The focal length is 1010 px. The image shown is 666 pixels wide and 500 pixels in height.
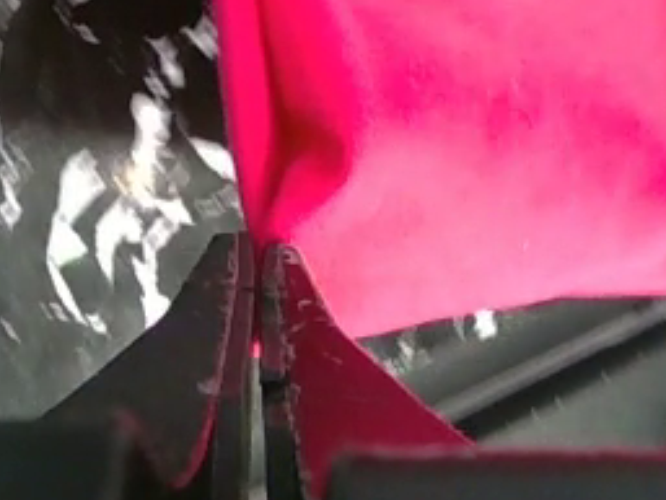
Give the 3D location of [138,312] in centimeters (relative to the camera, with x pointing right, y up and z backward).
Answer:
(-4.3, -1.3, -22.1)

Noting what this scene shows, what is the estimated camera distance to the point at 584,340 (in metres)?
0.367

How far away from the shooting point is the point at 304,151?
172 millimetres

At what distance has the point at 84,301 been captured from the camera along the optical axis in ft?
0.690

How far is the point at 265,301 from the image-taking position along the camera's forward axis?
0.386 ft

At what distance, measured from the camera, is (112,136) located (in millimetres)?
197

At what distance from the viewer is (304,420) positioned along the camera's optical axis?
0.277 ft

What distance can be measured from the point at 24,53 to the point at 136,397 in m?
0.109

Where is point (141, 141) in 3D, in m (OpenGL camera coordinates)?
(-0.039, 0.022, -0.203)

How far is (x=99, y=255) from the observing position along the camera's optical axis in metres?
0.208

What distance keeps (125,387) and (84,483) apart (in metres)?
0.058

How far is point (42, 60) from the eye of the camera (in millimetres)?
181

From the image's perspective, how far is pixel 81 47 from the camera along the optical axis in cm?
18.5

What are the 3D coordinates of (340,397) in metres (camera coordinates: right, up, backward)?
(0.001, -0.013, -0.090)

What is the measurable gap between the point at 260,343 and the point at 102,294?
114 millimetres
